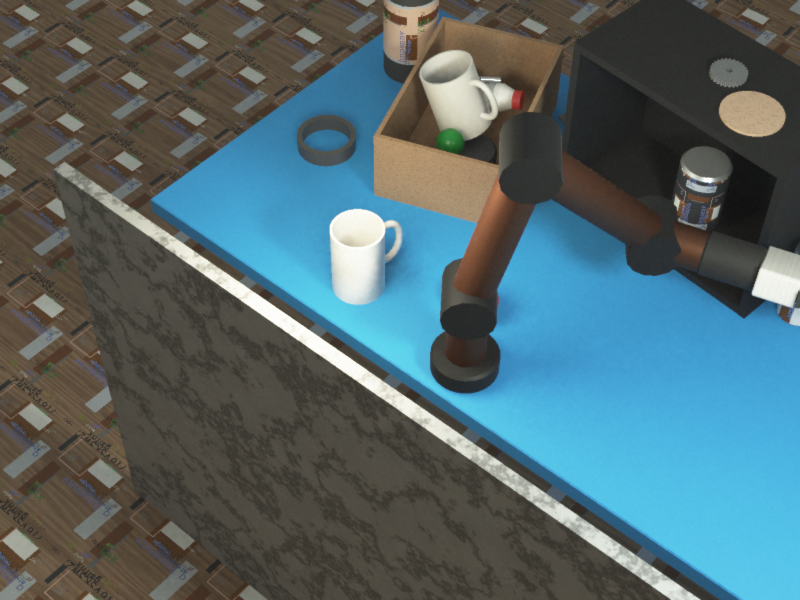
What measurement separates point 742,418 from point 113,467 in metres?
1.22

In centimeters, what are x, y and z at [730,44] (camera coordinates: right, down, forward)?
(45.4, -35.1, 188.6)

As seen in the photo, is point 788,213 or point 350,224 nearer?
point 788,213

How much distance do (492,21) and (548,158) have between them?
195.7 centimetres

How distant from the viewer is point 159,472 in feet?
7.68

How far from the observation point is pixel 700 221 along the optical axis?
199.4 cm

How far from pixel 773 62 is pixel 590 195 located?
416 mm

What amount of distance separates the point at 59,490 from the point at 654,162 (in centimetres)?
121.7

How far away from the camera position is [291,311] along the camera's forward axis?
2779mm

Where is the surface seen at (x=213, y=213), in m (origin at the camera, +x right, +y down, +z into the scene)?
(-0.279, -0.129, 2.053)

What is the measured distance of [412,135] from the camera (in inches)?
85.24

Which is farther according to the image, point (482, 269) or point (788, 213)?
point (788, 213)

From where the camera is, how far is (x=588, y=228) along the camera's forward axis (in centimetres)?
203.8

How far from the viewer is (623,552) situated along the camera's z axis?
1499 mm

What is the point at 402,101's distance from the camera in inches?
81.12

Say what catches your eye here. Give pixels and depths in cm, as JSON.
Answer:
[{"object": "ball", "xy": [450, 141], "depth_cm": 205.1}, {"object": "can", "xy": [702, 186], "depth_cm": 194.3}]

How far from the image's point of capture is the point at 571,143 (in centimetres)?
202.3

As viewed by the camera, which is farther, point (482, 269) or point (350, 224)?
point (350, 224)
